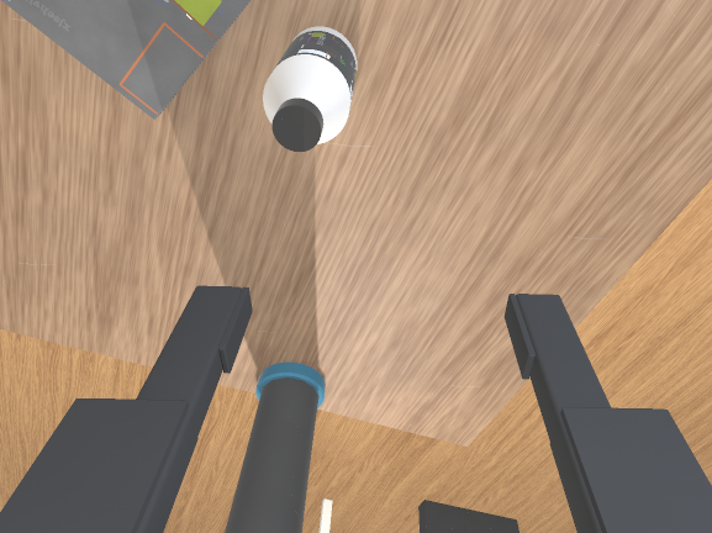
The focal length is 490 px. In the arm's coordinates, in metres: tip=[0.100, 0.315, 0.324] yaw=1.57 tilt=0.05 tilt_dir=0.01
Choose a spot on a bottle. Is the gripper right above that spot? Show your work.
Bottle: pixel (311, 89)
Going straight down, the gripper lands at: (386, 41)
Error right in the picture ~ -0.047 m
Error up in the picture ~ -0.003 m
Picture right, in the arm's axes = (cos(yaw), sin(yaw)) = (cos(1.57), sin(1.57)) = (0.001, 1.000)
Picture up, in the arm's axes = (-sin(yaw), cos(yaw)) = (-1.000, 0.001)
Move = error right * picture right + error up * picture up = -0.047 * (0.001, 1.000) + (-0.003) * (-1.000, 0.001) = (0.003, -0.047) m
New position = tip + move = (0.100, 0.315) + (0.003, -0.047) = (0.103, 0.268) m
Distance to move = sqrt(0.003**2 + (-0.047)**2) = 0.047 m
Lined up (within 0.02 m)? 0.047 >= 0.02, so no
